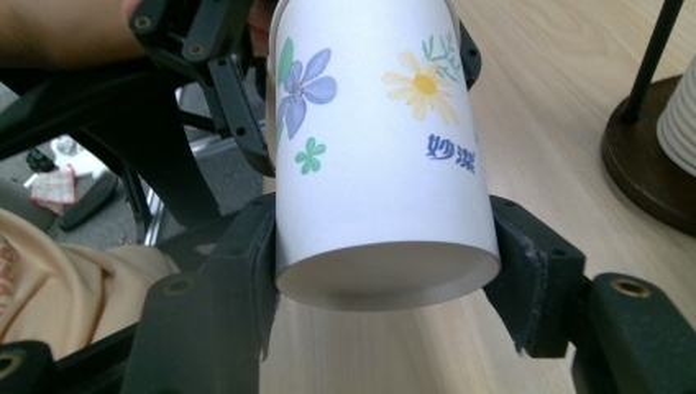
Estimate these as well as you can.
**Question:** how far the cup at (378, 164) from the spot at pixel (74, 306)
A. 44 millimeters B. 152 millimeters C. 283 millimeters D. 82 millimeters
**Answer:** C.

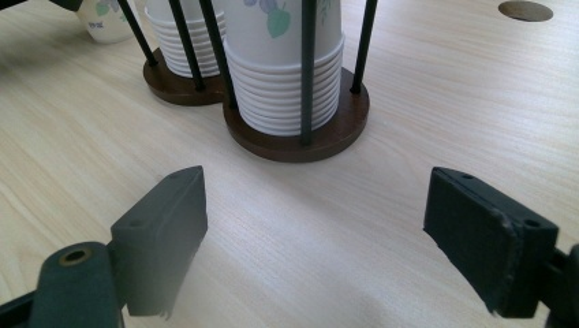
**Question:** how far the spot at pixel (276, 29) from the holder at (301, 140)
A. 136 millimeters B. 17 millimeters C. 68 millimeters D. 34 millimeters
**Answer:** C.

